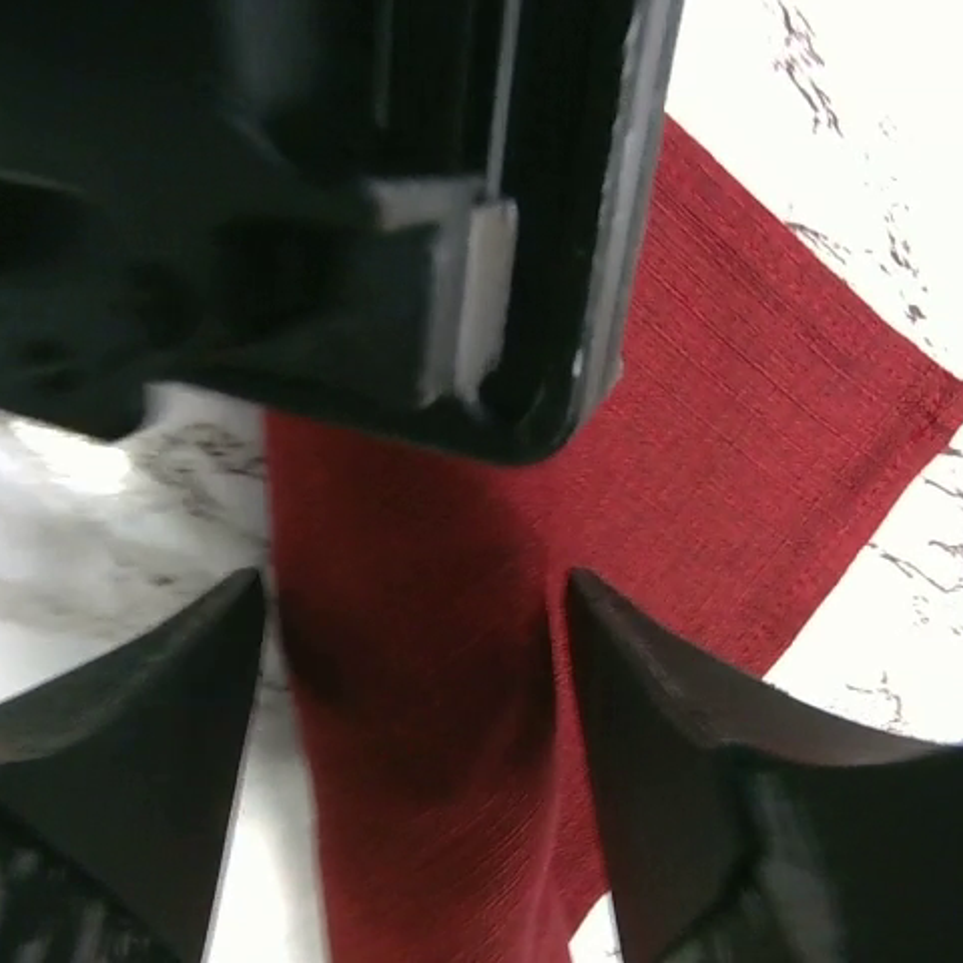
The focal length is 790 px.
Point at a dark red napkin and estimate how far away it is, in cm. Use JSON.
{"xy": [771, 416], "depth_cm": 16.8}
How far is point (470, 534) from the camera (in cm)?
14.4
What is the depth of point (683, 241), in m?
0.154
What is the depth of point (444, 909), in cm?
15.5
